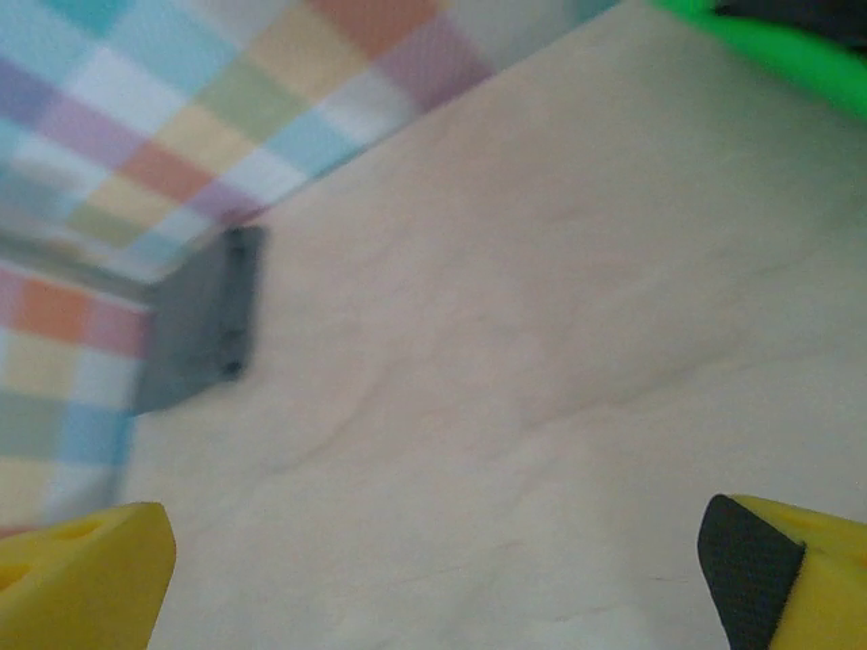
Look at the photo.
Give the fingertip-relative position of the green basket located at (817, 64), gripper frame. Right: 17.7 centimetres, then up: 7.4 centimetres, then forward: 20.4 centimetres
